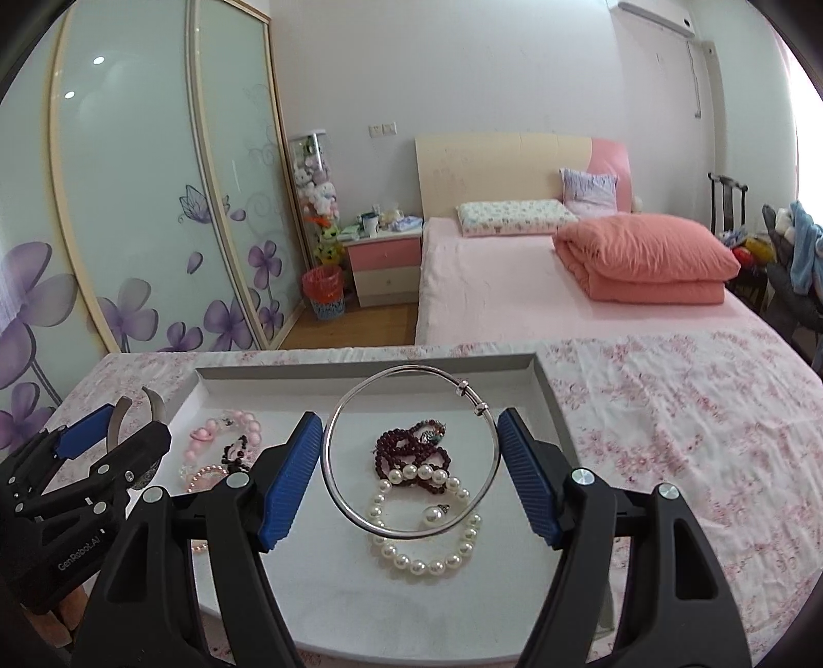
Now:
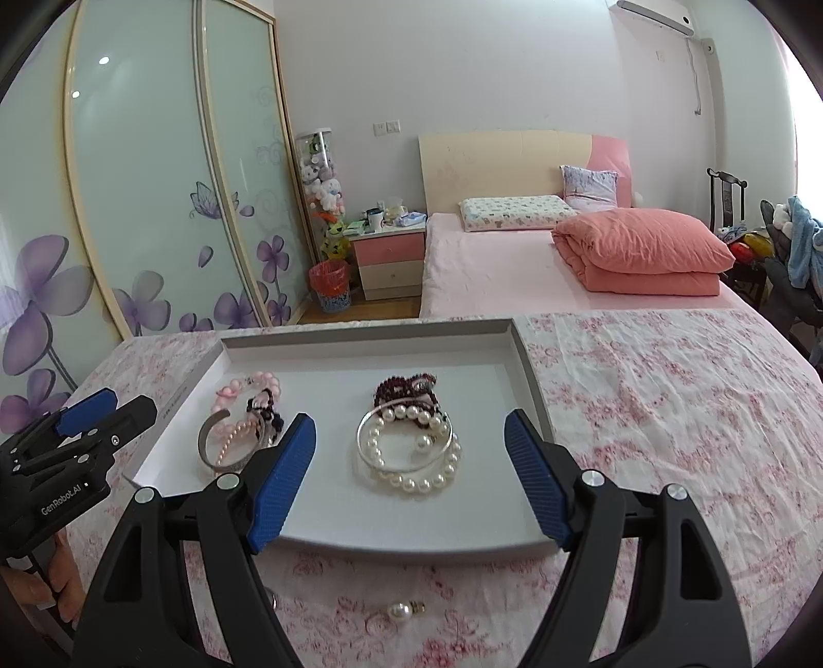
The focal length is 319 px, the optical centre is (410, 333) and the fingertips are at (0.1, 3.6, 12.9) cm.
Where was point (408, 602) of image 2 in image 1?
out of view
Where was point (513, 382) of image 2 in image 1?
[536, 427]
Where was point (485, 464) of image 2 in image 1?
[507, 537]
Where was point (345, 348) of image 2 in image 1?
[336, 385]
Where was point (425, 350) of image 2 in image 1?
[431, 388]
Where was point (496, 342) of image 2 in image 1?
[516, 379]
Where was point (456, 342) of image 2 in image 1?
[469, 379]
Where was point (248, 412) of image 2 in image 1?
[223, 463]
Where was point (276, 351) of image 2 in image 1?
[257, 385]
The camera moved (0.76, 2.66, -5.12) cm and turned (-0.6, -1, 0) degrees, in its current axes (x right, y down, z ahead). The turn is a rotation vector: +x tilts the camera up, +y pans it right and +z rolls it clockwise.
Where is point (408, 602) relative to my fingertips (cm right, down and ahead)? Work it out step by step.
Same point in image 1: out of view, so can't triangulate
Depth ≈ 12.7 cm
Right of the camera ≈ -0.2 cm
Down from the camera ≈ 14.7 cm
Offset = (right, down, depth) - fingertips = (-0.2, 14.7, 12.7) - (0.1, 3.6, 12.9) = (-0.3, 11.1, -0.2) cm
Would closing now pinch that exact spot? no
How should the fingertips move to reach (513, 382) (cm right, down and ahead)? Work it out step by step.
Same point in image 1: (536, 427)
Lens distortion: too large to triangulate
Depth ≈ 25.9 cm
Right of the camera ≈ 8.7 cm
Down from the camera ≈ 4.2 cm
Offset = (right, down, depth) - fingertips = (8.7, 4.2, 25.9) - (0.1, 3.6, 12.9) = (8.6, 0.6, 13.0) cm
Would closing now pinch that exact spot? no
